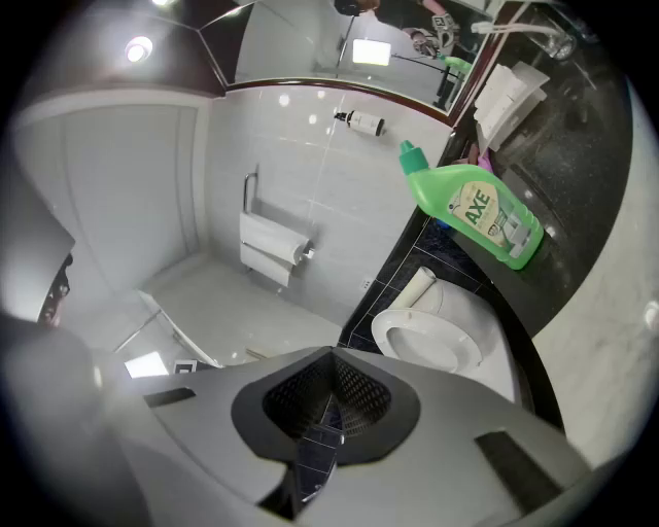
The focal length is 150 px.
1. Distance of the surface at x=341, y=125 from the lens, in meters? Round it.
0.46
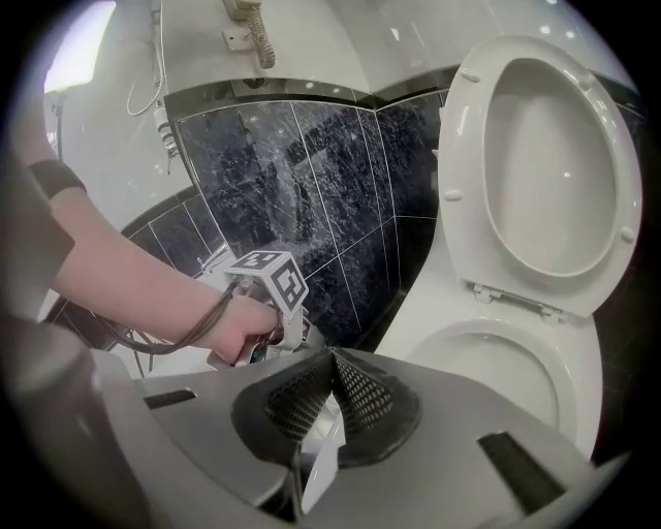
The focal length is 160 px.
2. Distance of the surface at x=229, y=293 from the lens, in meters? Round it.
0.14
